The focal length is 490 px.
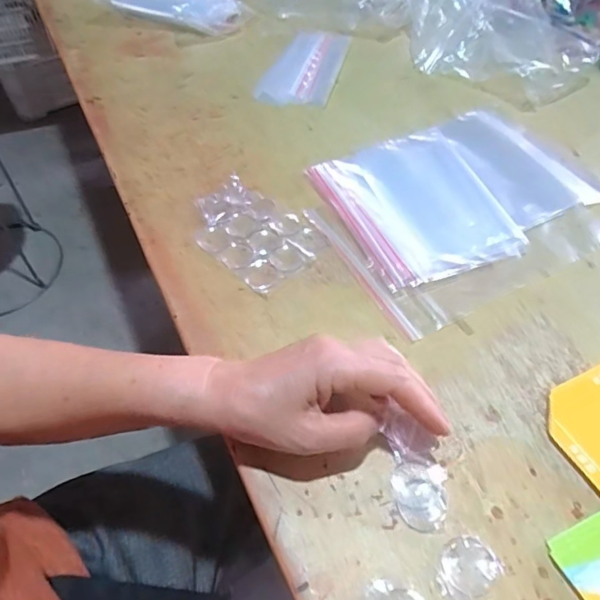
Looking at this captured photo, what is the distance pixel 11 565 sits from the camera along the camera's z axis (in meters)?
0.31

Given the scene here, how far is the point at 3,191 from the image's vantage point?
58.25 inches

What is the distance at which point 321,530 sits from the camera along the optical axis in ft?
1.01

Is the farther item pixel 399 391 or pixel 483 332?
pixel 483 332

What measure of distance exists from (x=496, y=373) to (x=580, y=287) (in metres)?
0.13

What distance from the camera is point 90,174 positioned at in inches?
58.53

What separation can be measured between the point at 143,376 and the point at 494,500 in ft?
0.78

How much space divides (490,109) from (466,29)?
0.15 metres

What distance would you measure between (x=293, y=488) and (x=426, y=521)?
83 millimetres

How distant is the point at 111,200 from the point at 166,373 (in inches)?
50.39

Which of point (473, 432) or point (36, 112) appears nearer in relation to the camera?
point (473, 432)

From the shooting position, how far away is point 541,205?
1.638 feet

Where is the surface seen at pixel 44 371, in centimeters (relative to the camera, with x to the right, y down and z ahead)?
(-17.1, 4.8, 32.0)

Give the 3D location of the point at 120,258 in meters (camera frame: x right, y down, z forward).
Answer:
(-0.547, -0.128, 1.448)

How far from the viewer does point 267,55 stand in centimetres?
67.9

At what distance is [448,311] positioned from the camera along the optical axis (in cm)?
41.5

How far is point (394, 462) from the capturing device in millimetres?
335

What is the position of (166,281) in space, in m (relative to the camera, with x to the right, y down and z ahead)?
(-0.115, -0.016, 0.411)

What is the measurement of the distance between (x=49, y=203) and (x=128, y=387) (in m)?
1.39

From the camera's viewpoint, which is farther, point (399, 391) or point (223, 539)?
point (223, 539)

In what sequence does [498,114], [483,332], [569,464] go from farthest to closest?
[498,114], [483,332], [569,464]

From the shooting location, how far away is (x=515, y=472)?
1.112ft

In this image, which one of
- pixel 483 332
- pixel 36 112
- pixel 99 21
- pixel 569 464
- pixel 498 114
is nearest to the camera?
pixel 569 464
